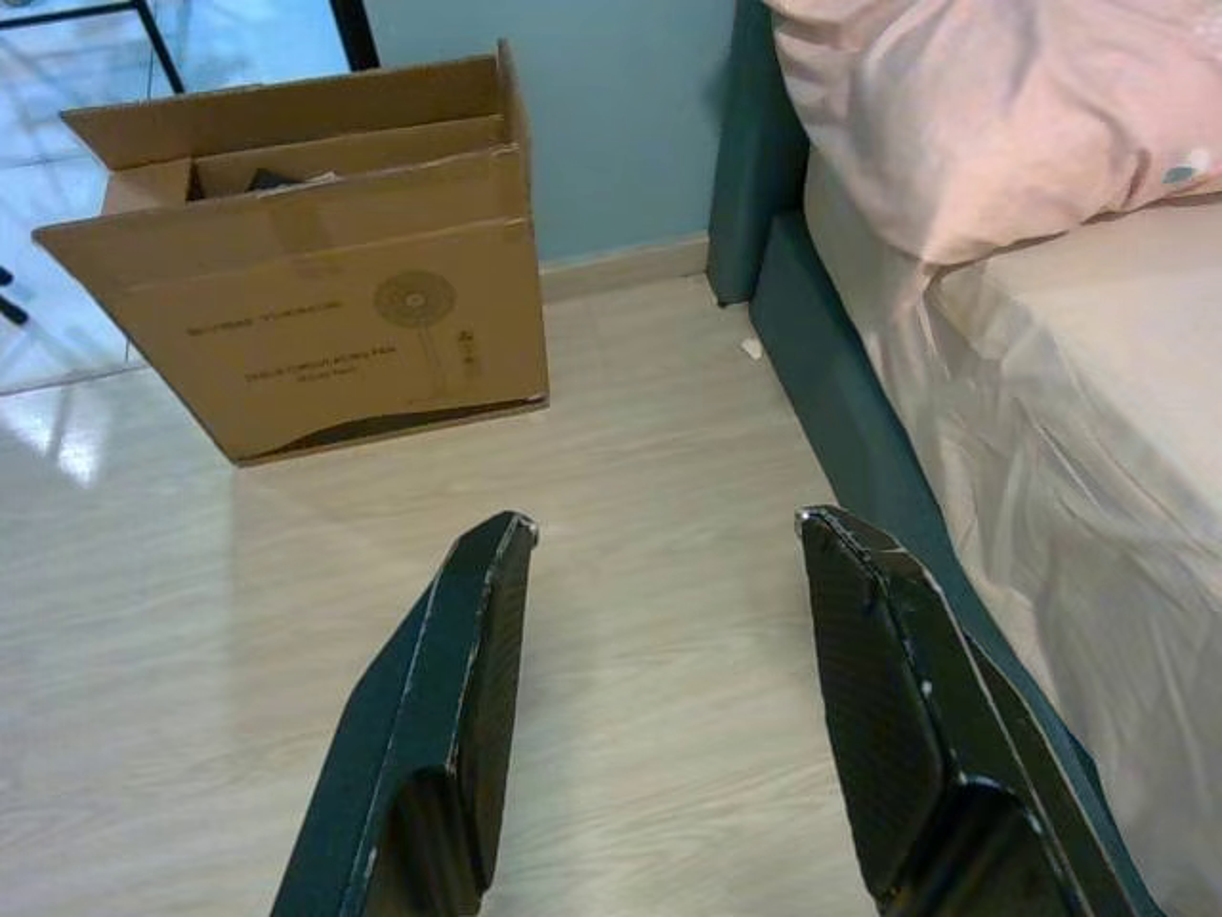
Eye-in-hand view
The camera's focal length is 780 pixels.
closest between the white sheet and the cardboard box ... white sheet
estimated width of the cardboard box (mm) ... 413
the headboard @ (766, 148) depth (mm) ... 879
